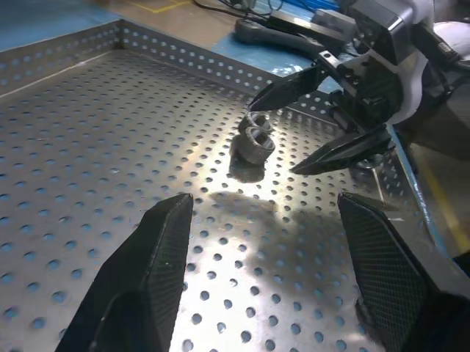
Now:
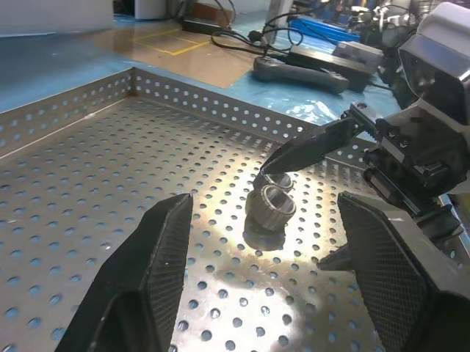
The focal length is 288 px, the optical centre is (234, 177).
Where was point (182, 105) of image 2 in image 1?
[169, 59]
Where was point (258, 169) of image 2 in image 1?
[241, 118]
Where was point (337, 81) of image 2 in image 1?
[314, 47]
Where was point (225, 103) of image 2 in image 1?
[210, 59]
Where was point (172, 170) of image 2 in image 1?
[164, 114]
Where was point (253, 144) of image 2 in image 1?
[236, 97]
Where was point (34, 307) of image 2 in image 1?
[60, 210]
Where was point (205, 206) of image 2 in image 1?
[196, 145]
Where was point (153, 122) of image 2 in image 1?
[141, 74]
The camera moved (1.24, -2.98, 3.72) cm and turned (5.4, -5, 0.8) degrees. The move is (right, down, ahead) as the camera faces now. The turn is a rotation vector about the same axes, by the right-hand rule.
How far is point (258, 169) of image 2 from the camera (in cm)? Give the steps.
In image 1: (241, 118)
Lens distortion: small
Corrected for the turn = (241, 118) rotated by (-5.4, 5, -0.8) degrees = (265, 145)
Shift in y = 145 - 169 = -24 px
Pixels from centre = 145 - 177 = -32 px
Depth = (focal length · move down - pixels from centre · move ahead) / shift = (288 · (-2.98) - (-32) · 3.72) / (-24) = (-858.24 - (-119.04)) / (-24) = -739.2 / (-24) = 30.8 cm
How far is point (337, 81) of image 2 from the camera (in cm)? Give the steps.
In image 1: (314, 47)
Lens distortion: small
Corrected for the turn = (314, 47) rotated by (-5.4, 5, -0.8) degrees = (337, 74)
Shift in y = 74 - 81 = -7 px, too small to triangulate
Depth ≈ 59.0 cm
